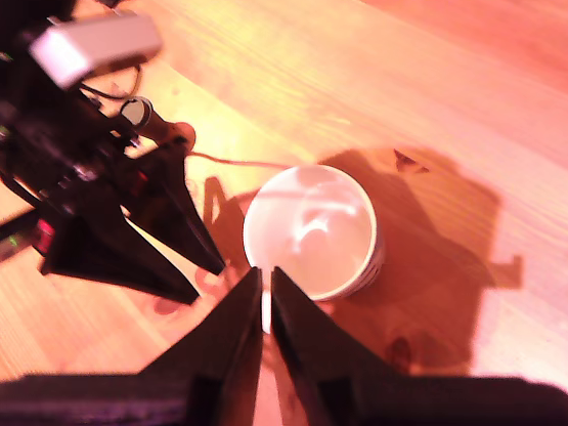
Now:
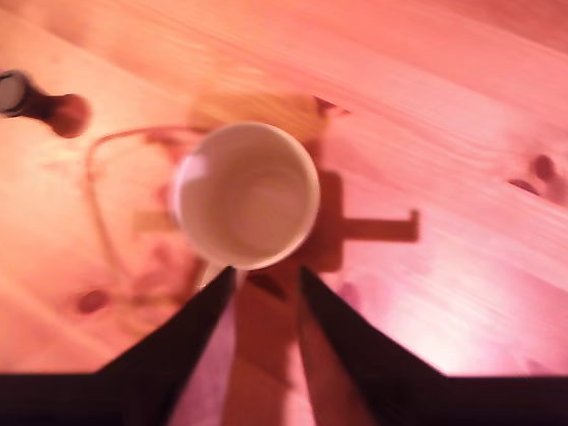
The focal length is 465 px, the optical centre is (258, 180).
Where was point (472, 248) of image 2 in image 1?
[538, 328]
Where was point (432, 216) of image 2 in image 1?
[499, 287]
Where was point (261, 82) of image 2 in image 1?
[347, 131]
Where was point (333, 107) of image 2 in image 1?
[412, 163]
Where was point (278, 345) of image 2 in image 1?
hidden
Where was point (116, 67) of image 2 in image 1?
[222, 103]
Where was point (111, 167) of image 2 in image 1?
[202, 189]
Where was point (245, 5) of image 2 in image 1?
[343, 60]
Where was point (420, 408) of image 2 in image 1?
on the gripper
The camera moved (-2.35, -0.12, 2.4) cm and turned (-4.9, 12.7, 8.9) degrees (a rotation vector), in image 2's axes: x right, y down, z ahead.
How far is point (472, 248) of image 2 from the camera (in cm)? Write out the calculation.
Match in image 1: (538, 328)
Lens distortion: small
Without the rotation = (538, 328) rotated by (4.9, -12.7, -8.9) degrees = (423, 241)
Disparity in x = 423 - 472 = -49 px
Pixels from centre = 423 - 258 = 165 px
Depth = (focal length · move right - pixels from centre · move ahead) / disparity = (465 · (-2.35) - 165 · 2.4) / (-49) = (-1092.75 - 396) / (-49) = -1488.75 / (-49) = 30.4 cm
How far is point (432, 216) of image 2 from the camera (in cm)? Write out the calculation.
Match in image 1: (499, 287)
Lens distortion: small
Without the rotation = (499, 287) rotated by (4.9, -12.7, -8.9) degrees = (387, 212)
Disparity in x = 387 - 432 = -45 px
Pixels from centre = 387 - 258 = 129 px
Depth = (focal length · move right - pixels from centre · move ahead) / disparity = (465 · (-2.35) - 129 · 2.4) / (-45) = (-1092.75 - 309.6) / (-45) = -1402.35 / (-45) = 31.2 cm
